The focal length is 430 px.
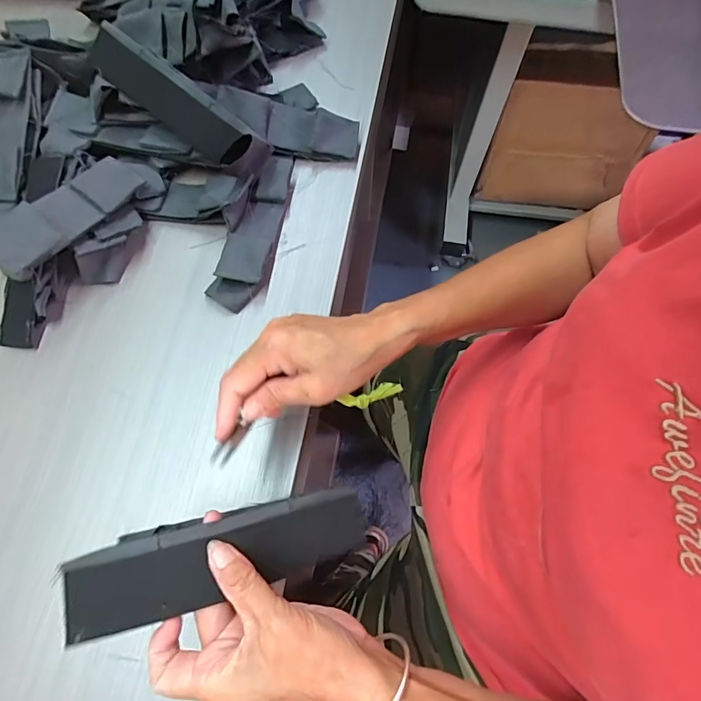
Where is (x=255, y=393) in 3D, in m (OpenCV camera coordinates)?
(-0.065, 0.029, 0.296)

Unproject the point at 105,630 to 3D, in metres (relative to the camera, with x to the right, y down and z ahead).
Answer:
(-0.135, 0.154, 0.239)

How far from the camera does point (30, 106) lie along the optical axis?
1.399 feet

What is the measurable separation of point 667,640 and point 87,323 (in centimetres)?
48.3

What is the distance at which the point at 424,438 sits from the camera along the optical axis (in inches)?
18.62

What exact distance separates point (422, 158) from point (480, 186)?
245 mm

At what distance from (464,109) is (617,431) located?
109.6 cm

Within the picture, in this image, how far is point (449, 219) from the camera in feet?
3.99

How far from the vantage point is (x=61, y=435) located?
1.391 feet

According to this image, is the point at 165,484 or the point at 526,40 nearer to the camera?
the point at 165,484

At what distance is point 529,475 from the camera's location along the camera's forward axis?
28.1cm

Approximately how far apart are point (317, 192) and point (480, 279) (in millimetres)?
225

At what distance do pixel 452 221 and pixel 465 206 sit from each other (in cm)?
5.1

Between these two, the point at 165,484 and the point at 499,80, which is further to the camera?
the point at 499,80

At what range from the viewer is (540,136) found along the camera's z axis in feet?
3.36

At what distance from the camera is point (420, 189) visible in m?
1.34

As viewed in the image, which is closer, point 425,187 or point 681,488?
point 681,488

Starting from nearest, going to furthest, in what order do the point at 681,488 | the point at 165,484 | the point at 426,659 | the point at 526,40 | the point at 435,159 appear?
the point at 681,488
the point at 165,484
the point at 426,659
the point at 526,40
the point at 435,159

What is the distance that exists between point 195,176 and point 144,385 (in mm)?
226

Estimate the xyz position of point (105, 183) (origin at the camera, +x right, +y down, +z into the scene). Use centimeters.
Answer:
(-23.6, -16.1, 41.8)

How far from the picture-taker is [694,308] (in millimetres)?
209

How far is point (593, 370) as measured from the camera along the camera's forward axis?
0.25 m

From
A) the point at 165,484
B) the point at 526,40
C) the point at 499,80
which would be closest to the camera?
the point at 165,484
